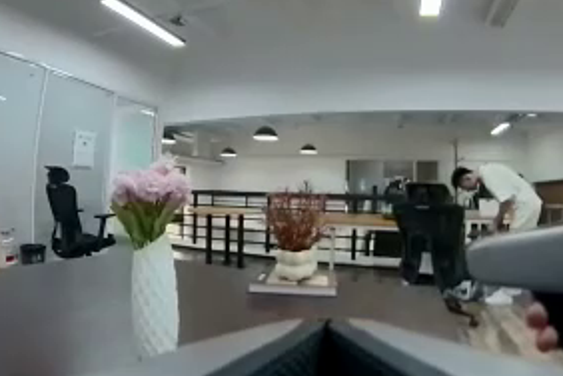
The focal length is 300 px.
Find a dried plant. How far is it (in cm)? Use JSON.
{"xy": [294, 215], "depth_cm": 78.5}
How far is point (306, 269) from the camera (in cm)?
79.5
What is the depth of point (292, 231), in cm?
78.7
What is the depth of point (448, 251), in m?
1.918
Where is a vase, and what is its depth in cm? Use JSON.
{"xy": [156, 317], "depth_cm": 38.2}
